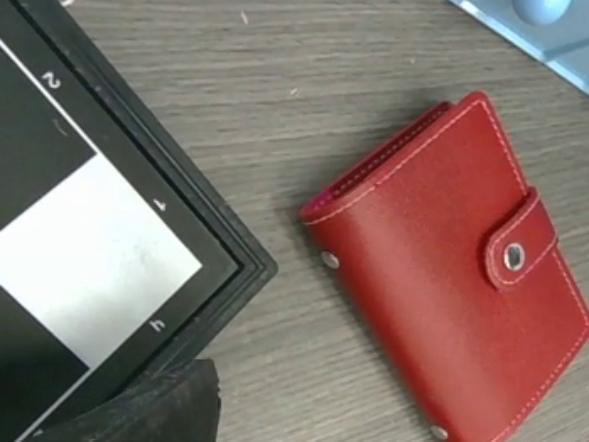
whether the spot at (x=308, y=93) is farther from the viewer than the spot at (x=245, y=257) Yes
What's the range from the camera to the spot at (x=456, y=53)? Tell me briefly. Looks like 262 millimeters.
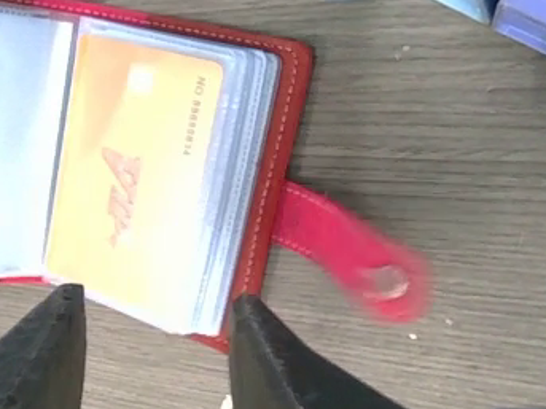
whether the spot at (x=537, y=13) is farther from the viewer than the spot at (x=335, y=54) No
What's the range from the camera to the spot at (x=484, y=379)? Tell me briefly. Looks like 217 millimeters.
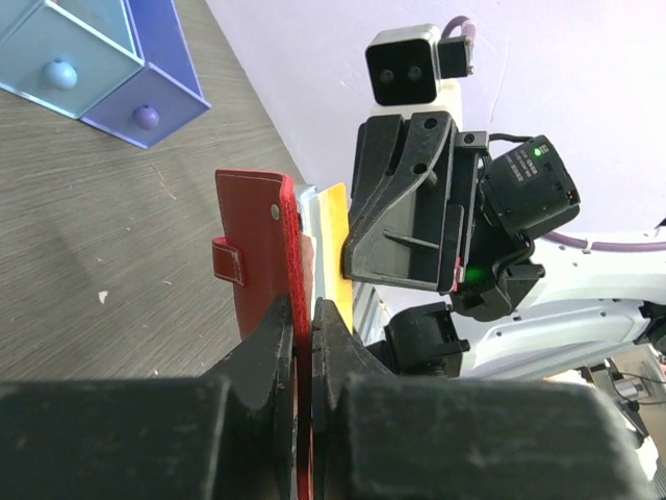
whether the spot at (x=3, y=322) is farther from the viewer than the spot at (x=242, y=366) Yes
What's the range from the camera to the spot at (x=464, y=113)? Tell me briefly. Looks like 716 millimeters.
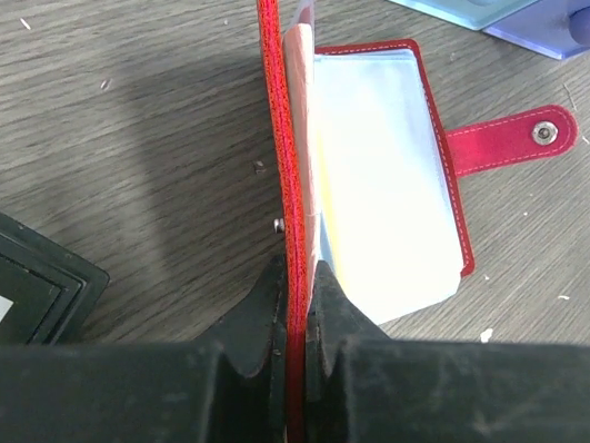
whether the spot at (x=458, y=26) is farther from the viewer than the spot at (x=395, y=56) Yes
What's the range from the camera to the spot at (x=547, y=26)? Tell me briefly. Looks like 229 millimeters.
